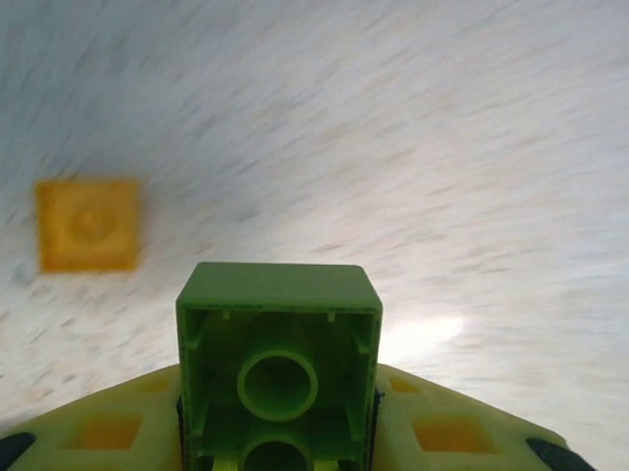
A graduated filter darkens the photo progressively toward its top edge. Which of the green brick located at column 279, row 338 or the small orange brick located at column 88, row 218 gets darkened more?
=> The small orange brick
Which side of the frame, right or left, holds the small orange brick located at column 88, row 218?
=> Left
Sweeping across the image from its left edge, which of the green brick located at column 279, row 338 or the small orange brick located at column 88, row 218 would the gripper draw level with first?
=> The small orange brick
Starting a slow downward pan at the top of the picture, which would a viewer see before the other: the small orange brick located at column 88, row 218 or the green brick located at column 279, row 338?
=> The small orange brick
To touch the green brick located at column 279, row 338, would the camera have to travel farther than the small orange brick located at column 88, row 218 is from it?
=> No
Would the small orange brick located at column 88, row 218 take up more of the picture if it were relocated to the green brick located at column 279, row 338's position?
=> Yes
